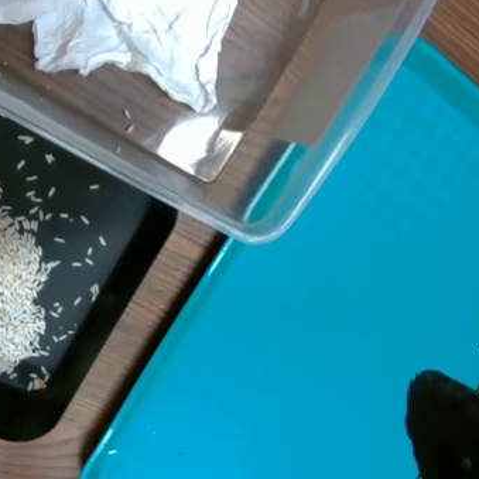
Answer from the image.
Q1. vertical distance from gripper axis to the white napkin at [140, 20] (end-effector frame)?
[A] up 6 cm
[B] down 6 cm
A1. A

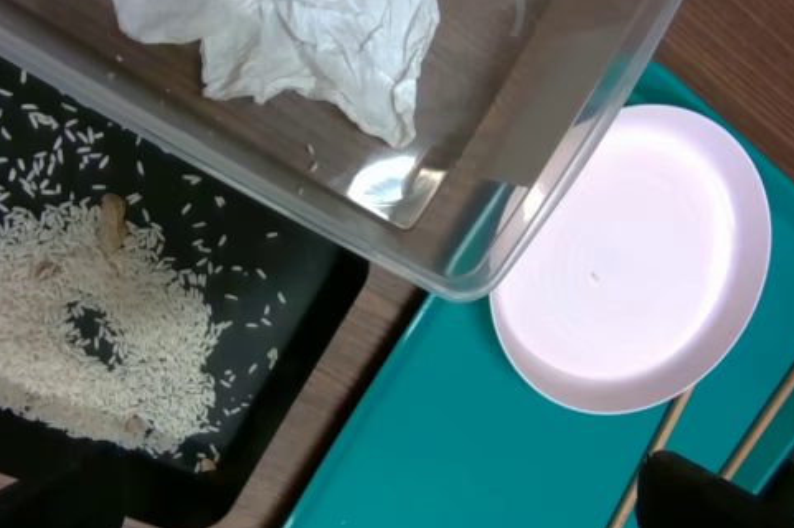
Q2. vertical distance from gripper axis to the white napkin at [326, 40] (end-effector frame)?
[A] down 6 cm
[B] up 6 cm
A2. B

